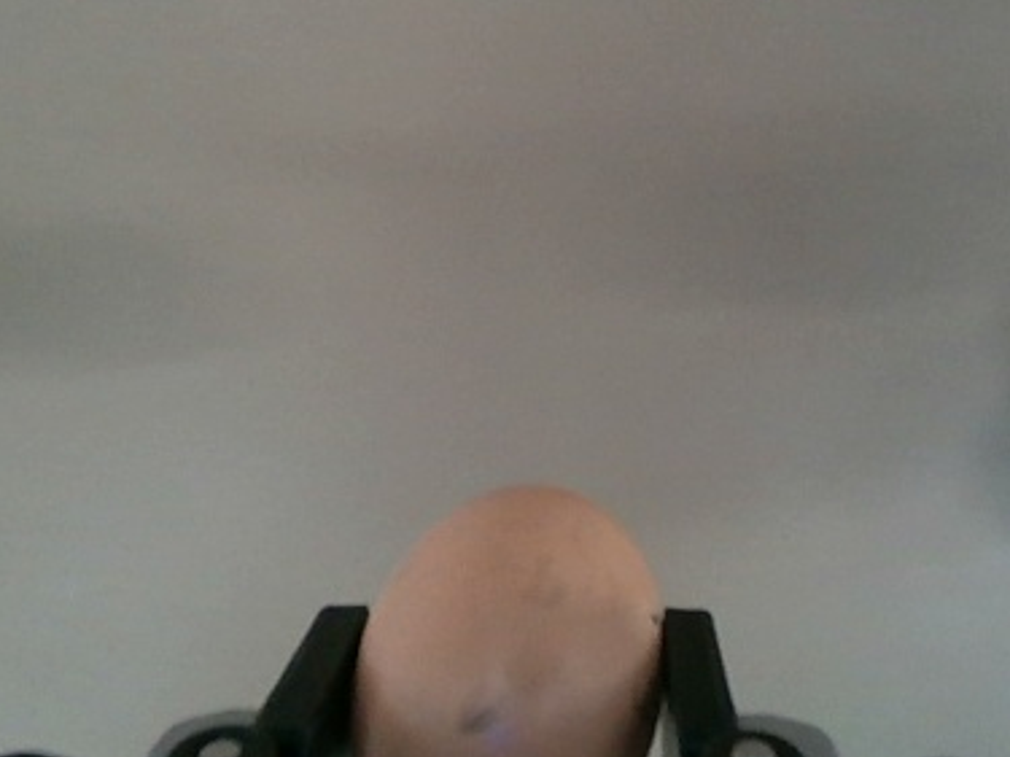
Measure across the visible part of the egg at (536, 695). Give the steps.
Actual span ≈ 3.9 cm
Opposite edges: (355, 682), (653, 704)
Span in pixels = √((653 - 355)² + (704 - 682)²) = 299 px
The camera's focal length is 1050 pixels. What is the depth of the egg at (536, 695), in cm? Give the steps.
Depth = focal length × actual span / span in pixels = 1050 × 3.9 / 299 = 13.7 cm
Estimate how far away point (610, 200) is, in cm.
29.5
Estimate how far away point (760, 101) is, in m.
0.284
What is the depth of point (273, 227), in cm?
28.6
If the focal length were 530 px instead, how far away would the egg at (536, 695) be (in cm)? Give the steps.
Depth = focal length × actual span / span in pixels = 530 × 3.9 / 299 = 6.9 cm
